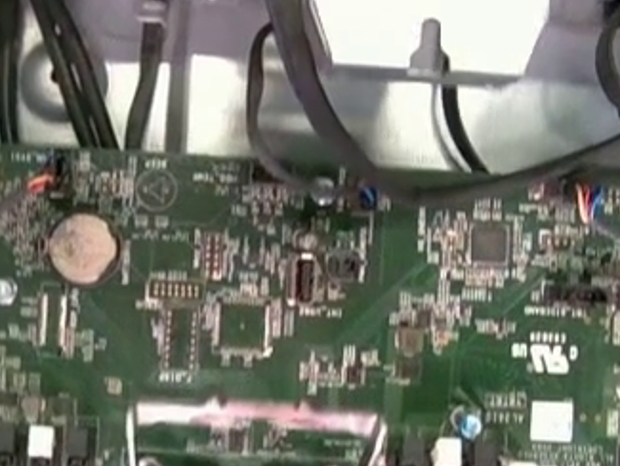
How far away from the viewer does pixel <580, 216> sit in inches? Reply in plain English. Its depth is about 9.6 inches.
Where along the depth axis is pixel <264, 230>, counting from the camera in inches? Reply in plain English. I'd say 9.0 inches.
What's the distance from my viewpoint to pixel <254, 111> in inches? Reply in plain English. Pixel <254, 111> sits about 9.0 inches away.
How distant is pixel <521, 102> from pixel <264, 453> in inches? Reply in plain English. Roughly 5.5 inches in a straight line.
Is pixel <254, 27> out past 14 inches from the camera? no
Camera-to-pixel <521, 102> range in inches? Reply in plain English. The camera is 10.1 inches from pixel <521, 102>.
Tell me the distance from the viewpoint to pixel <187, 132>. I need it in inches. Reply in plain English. 9.5 inches.
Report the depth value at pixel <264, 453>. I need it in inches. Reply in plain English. That's 9.0 inches.
